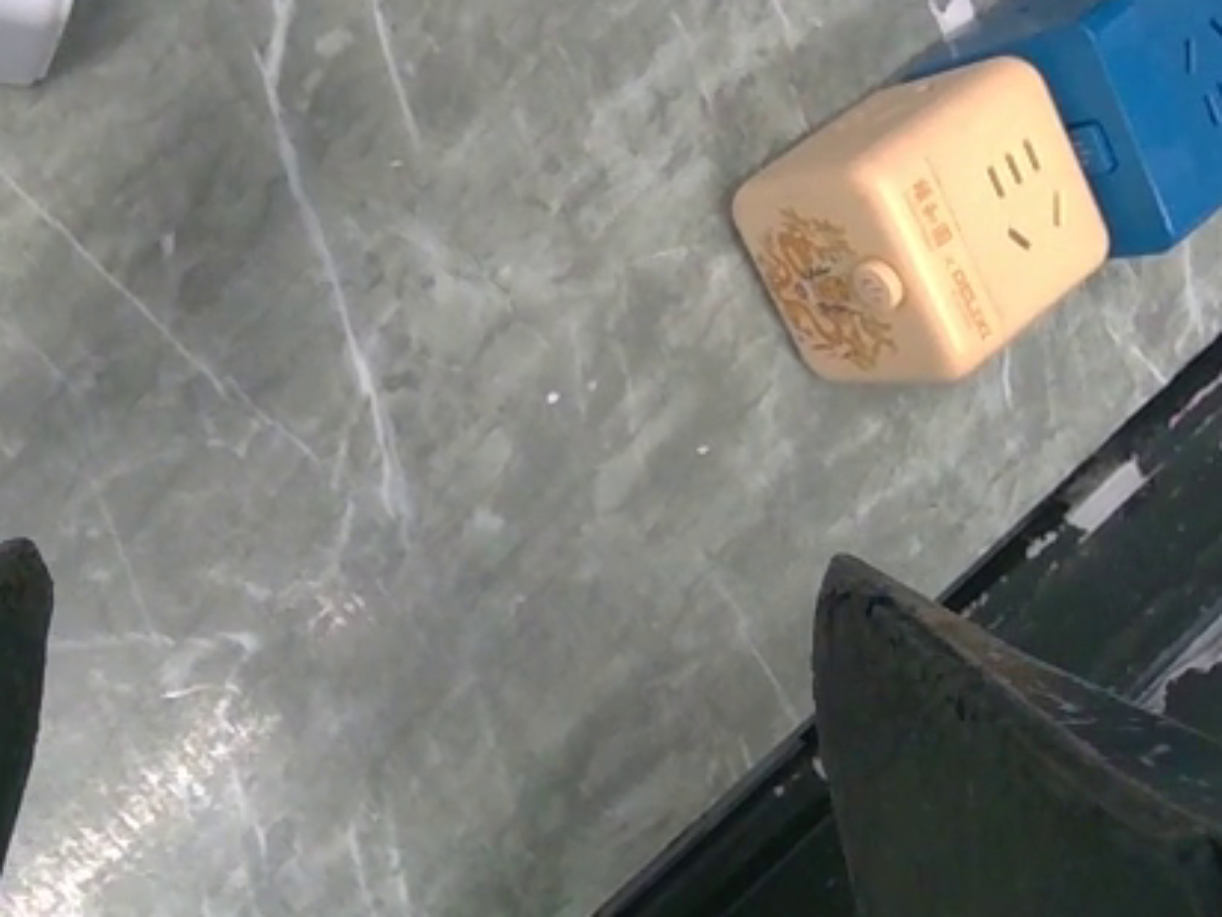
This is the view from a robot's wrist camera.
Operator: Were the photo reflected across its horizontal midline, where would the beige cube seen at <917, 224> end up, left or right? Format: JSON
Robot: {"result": "right"}
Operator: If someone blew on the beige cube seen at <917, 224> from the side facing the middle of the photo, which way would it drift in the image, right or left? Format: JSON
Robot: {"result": "right"}
